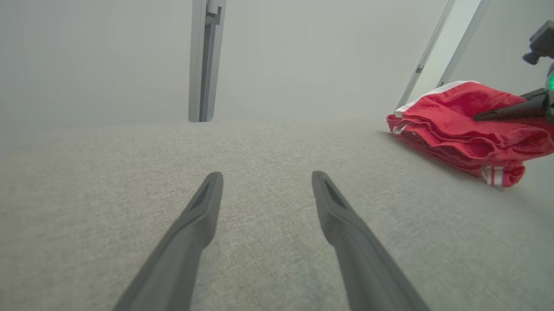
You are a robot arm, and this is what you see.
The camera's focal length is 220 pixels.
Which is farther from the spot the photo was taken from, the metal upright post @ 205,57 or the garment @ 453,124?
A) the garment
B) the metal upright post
B
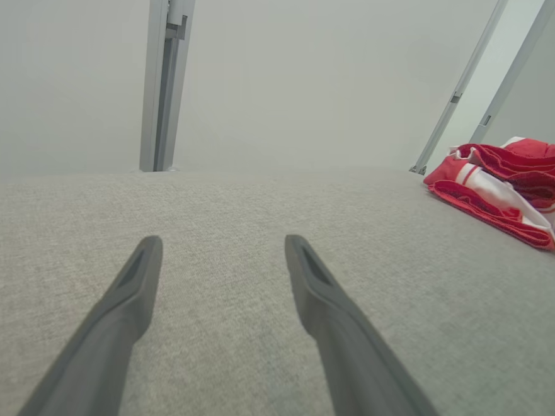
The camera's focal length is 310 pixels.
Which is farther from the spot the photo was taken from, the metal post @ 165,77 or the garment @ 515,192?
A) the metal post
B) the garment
A
